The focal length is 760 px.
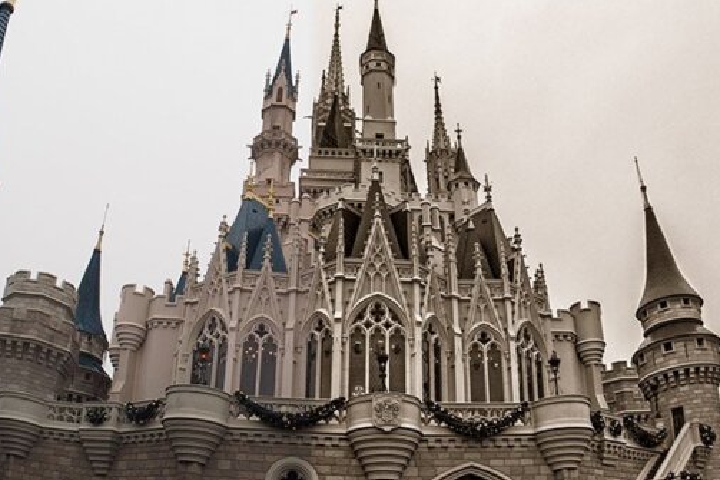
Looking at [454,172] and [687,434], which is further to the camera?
[454,172]

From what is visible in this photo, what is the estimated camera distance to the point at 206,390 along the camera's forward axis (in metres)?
22.2

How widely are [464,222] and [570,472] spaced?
17.2 metres

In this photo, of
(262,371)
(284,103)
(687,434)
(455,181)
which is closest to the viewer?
(687,434)

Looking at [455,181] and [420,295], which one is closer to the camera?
[420,295]

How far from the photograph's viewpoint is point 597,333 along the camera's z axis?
35.0m

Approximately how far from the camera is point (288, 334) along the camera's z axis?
99.3 feet

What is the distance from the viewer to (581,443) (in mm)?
22312

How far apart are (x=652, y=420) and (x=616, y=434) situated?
30.5 feet

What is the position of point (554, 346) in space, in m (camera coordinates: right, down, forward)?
(8.64, 4.76, 34.13)

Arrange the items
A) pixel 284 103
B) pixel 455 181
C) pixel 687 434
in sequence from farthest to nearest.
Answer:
1. pixel 284 103
2. pixel 455 181
3. pixel 687 434

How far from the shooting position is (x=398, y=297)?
99.8 ft

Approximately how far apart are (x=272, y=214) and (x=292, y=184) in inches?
251

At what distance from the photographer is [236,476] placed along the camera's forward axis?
22.1 m

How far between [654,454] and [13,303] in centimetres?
2516

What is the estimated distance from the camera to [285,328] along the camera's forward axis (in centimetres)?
3044

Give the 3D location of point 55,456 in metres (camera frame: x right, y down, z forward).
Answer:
(-9.76, 6.92, 23.69)

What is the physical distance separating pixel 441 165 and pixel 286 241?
35.5 ft

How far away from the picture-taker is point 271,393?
29.8 meters

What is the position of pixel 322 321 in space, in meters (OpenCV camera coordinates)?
(-1.51, 3.30, 30.36)

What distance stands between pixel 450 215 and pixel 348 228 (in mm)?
5528

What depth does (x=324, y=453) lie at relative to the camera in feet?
73.9

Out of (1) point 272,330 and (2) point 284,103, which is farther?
(2) point 284,103
